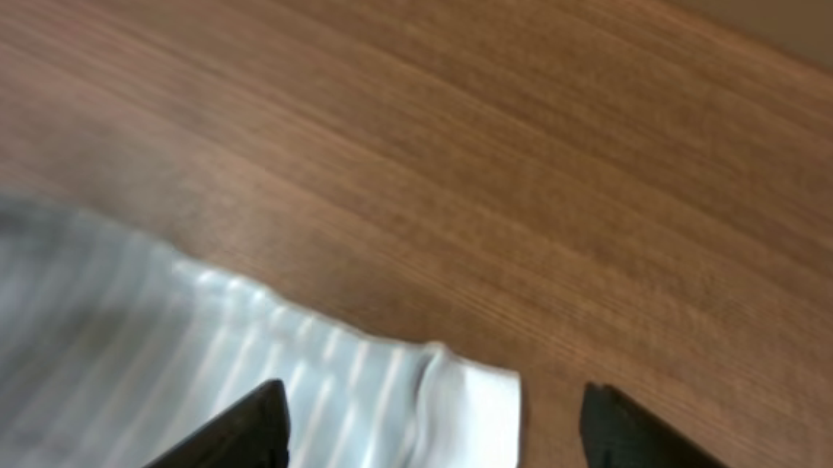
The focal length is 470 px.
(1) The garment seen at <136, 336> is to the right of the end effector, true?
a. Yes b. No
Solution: b
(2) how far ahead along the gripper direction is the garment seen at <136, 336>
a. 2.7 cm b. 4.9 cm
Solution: b
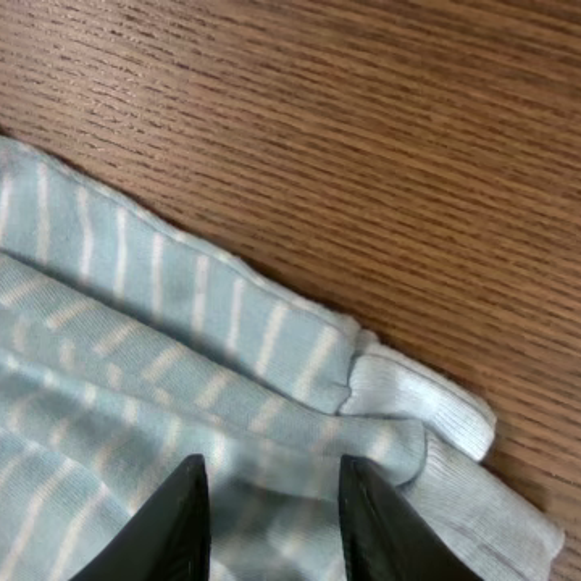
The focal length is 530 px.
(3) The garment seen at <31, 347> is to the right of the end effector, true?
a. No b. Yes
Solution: a
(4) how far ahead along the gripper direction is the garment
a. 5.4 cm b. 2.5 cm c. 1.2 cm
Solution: b
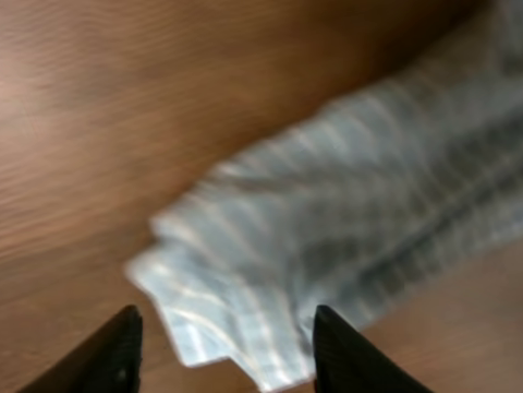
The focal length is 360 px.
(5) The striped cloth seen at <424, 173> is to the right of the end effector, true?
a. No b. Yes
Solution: b
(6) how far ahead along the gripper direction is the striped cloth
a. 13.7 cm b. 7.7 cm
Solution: b
